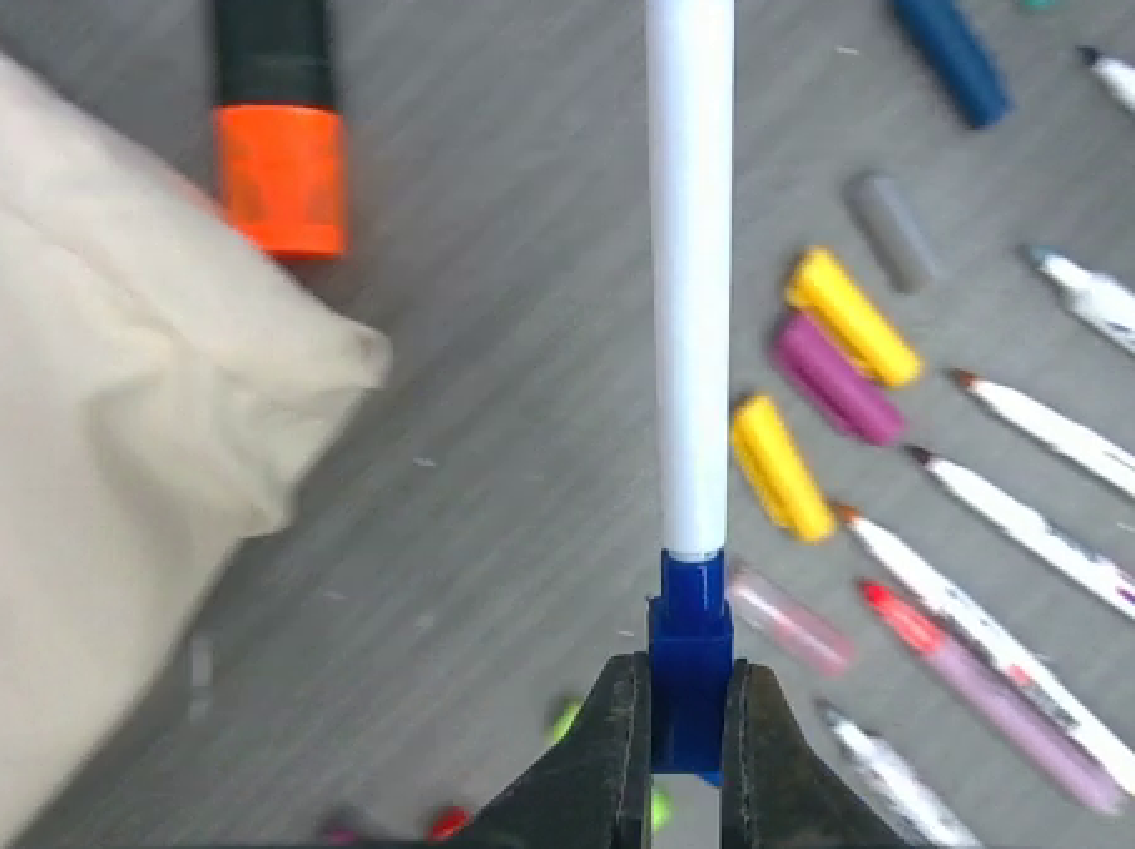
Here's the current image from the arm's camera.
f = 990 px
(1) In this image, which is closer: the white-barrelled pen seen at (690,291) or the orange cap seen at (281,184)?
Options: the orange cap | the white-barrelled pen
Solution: the white-barrelled pen
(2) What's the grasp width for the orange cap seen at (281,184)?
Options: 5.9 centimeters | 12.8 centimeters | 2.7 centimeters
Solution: 2.7 centimeters
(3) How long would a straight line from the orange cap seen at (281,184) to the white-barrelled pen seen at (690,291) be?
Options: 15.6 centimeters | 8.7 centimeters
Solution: 15.6 centimeters
